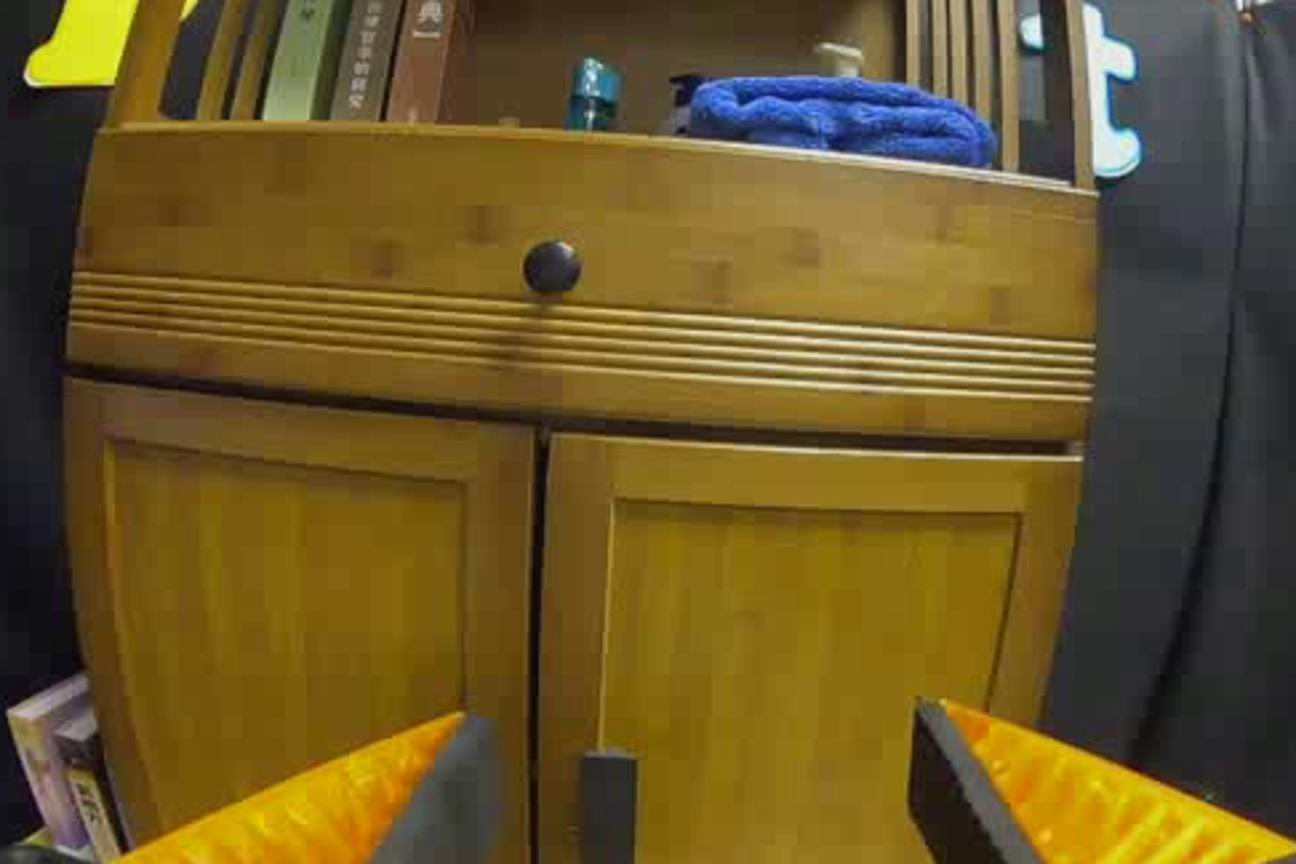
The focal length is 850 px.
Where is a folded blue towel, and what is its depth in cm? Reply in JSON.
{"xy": [844, 116], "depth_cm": 49.9}
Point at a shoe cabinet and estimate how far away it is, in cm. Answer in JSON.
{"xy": [582, 313], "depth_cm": 39.3}
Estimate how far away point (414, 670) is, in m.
0.384
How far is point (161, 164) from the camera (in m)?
0.375
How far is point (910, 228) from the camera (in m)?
0.411
